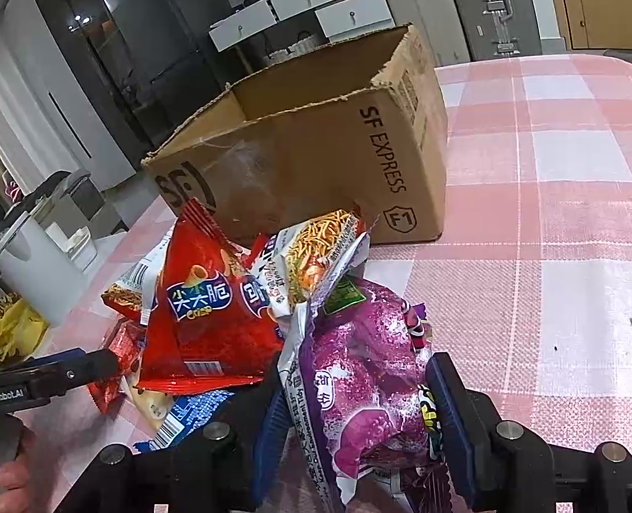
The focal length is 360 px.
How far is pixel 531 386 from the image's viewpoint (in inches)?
5.35

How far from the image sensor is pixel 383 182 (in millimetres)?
206

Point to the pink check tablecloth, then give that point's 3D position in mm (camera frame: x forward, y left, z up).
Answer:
(610, 326), at (132, -144, -34)

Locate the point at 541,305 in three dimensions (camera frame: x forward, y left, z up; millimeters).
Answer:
(162, -117, -25)

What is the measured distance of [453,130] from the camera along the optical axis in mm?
331

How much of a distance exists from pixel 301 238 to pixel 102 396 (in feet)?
0.66

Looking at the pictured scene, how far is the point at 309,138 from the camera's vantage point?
20.0 cm

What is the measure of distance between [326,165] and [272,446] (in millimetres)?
164

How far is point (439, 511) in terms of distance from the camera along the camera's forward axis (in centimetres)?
9.6

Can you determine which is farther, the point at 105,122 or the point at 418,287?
the point at 105,122

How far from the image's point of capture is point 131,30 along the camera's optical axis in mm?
2024

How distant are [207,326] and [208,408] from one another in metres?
0.05

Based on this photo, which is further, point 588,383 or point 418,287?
point 418,287

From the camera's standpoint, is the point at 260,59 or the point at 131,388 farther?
the point at 260,59

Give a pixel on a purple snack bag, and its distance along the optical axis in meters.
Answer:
[368, 385], 0.106 meters

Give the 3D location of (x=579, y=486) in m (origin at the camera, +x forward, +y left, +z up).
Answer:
(0.052, -0.058, -0.052)

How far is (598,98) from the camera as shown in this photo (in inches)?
10.82

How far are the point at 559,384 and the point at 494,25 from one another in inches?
74.93

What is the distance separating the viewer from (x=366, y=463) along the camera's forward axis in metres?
0.10
